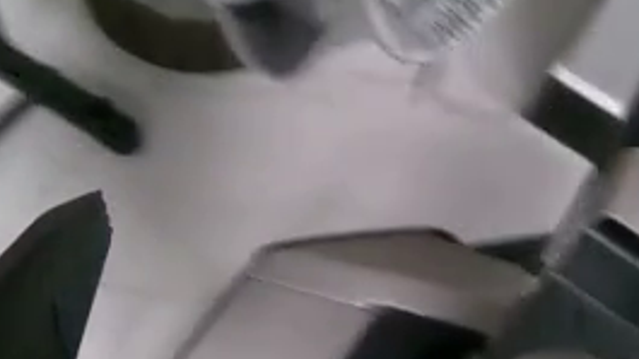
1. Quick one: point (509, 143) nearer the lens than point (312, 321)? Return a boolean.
False
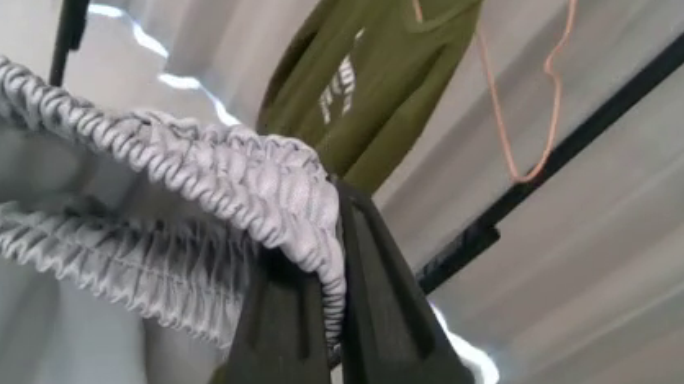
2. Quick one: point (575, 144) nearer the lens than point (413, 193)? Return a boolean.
True
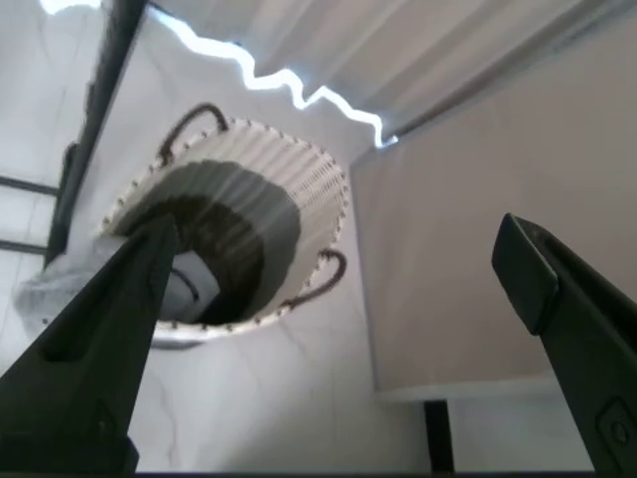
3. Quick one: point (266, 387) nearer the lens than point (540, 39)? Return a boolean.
True
